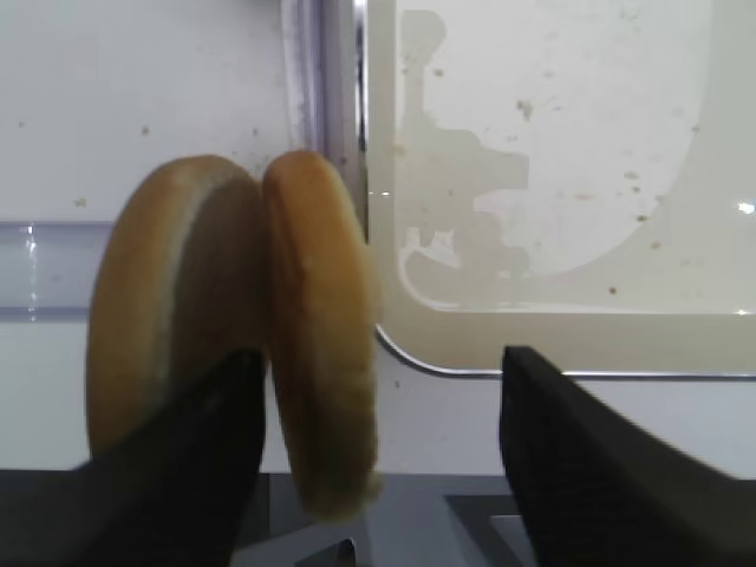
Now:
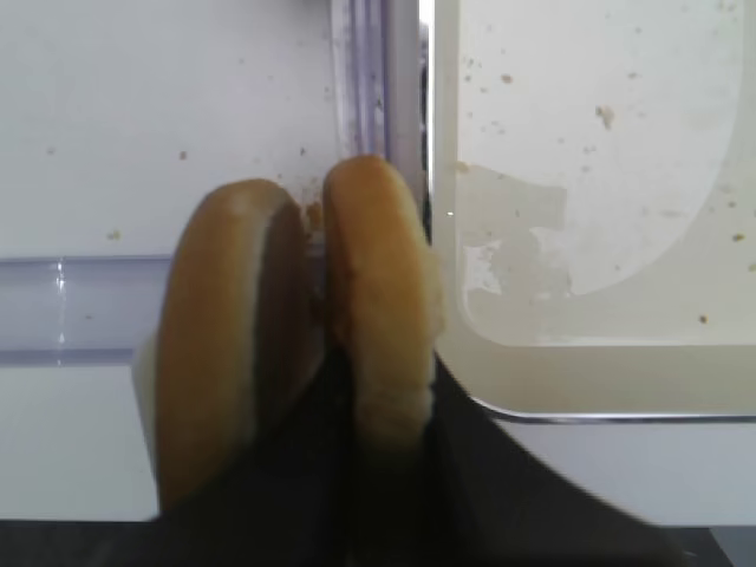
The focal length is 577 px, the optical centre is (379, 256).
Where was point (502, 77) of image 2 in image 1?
[434, 71]
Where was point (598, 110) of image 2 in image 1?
[519, 104]
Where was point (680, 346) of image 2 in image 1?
[591, 314]
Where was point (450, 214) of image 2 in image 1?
[386, 194]
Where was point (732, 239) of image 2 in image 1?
[637, 219]
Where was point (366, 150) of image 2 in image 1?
[314, 132]
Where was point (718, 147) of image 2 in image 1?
[624, 138]
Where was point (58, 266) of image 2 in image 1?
[28, 229]
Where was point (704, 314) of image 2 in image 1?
[614, 286]
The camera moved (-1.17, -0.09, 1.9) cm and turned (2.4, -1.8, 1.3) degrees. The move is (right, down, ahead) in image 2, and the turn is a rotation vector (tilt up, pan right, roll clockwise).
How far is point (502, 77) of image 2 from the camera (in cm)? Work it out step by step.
Match in image 1: (434, 71)
Lens distortion: small
Corrected for the turn = (434, 71) rotated by (-2.4, 1.8, -1.3) degrees = (448, 95)
Parallax in x = 448 - 502 = -54 px
Pixels from centre = 448 - 379 = 69 px
Depth = (focal length × move right - pixels from centre × move ahead) / parallax = (577 × (-1.17) - 69 × 1.9) / (-54) = (-675.09 - 131.1) / (-54) = -806.19 / (-54) = 14.9 cm
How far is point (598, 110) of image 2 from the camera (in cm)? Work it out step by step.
Match in image 1: (519, 104)
Lens distortion: small
Corrected for the turn = (519, 104) rotated by (-2.4, 1.8, -1.3) degrees = (534, 125)
Parallax in x = 534 - 598 = -64 px
Pixels from centre = 534 - 379 = 155 px
Depth = (focal length × move right - pixels from centre × move ahead) / parallax = (577 × (-1.17) - 155 × 1.9) / (-64) = (-675.09 - 294.5) / (-64) = -969.59 / (-64) = 15.1 cm
